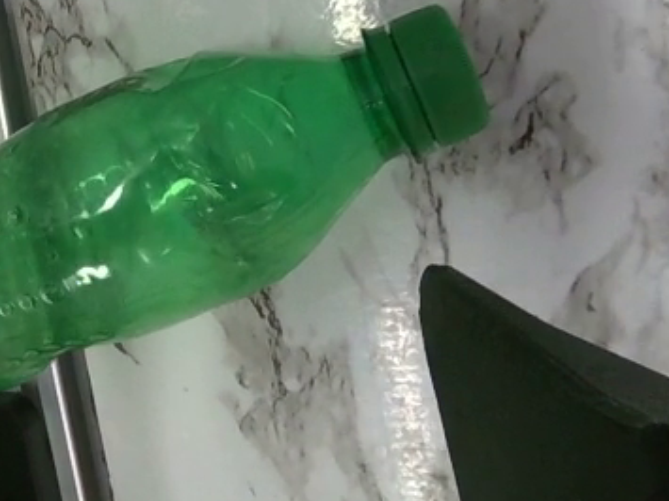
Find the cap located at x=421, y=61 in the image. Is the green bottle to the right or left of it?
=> left
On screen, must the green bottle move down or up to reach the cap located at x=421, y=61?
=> up
